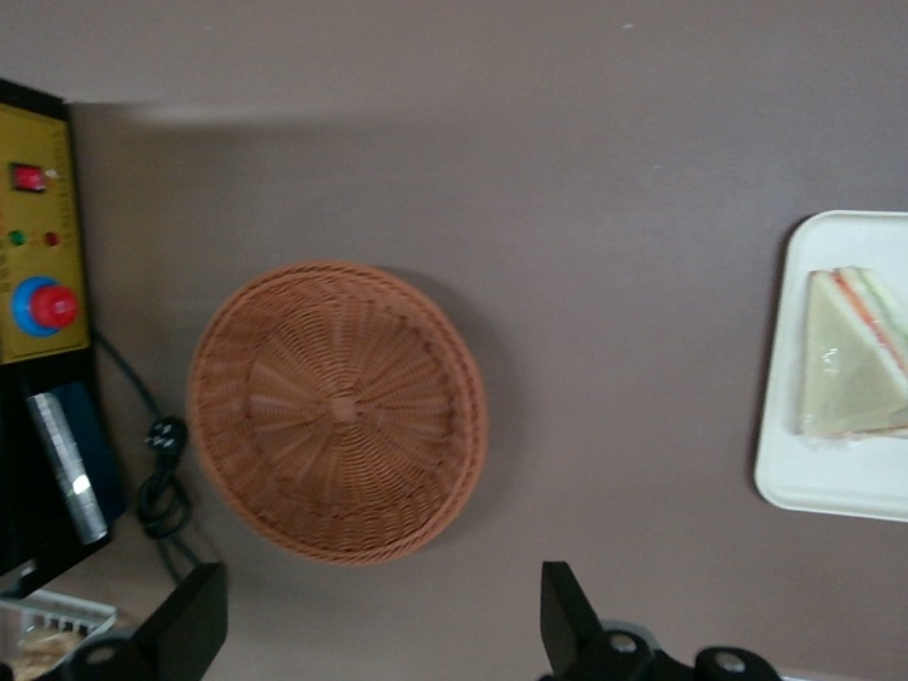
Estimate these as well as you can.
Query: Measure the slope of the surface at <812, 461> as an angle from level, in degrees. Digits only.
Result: 0
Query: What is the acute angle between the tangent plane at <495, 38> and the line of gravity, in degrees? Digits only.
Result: 90
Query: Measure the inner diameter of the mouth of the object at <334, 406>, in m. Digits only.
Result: 0.269
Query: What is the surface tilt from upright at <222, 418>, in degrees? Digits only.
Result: 39
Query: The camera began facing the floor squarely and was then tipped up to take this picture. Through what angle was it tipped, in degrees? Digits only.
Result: 13
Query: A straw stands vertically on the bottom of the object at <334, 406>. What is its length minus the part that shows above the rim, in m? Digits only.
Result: 0.041
